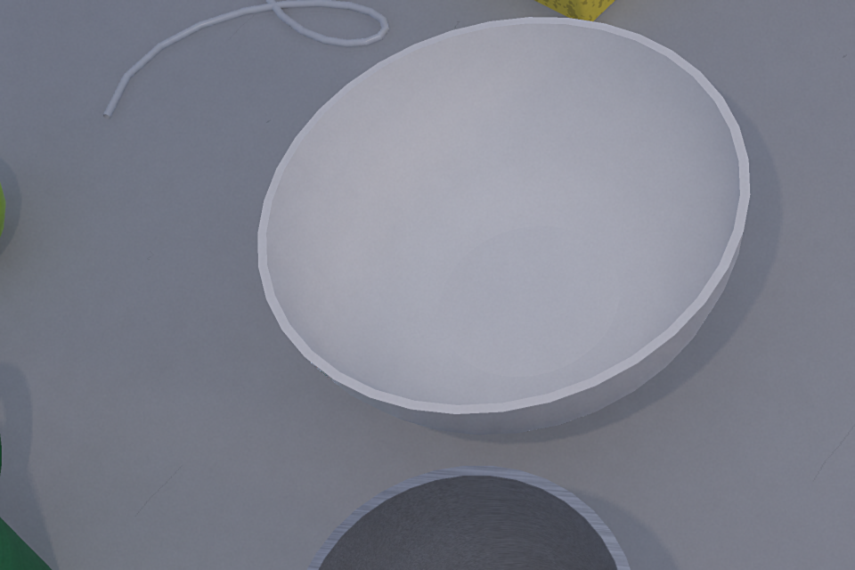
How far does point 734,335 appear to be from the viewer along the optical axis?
50.9cm

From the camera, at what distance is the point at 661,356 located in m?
0.45

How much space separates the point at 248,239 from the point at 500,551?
0.19 m

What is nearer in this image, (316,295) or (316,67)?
(316,295)

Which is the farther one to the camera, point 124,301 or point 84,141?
point 84,141

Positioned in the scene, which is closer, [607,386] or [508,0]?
[607,386]

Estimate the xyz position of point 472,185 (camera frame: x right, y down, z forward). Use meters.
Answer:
(0.016, -0.036, 0.557)

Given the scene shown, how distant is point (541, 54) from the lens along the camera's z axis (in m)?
0.54

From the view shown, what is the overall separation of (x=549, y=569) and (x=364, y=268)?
0.450 ft

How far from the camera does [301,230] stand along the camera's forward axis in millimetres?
523

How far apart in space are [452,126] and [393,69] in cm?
3.2

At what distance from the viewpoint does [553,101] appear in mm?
545

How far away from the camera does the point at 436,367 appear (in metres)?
0.52

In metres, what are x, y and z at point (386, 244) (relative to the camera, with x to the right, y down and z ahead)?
(-0.014, -0.014, 0.546)

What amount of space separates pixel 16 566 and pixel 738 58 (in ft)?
1.04

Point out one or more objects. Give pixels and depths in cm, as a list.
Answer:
- bowl [506,223]: 55.3 cm

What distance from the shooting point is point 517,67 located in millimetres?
542

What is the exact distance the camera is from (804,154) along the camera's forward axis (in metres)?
0.55
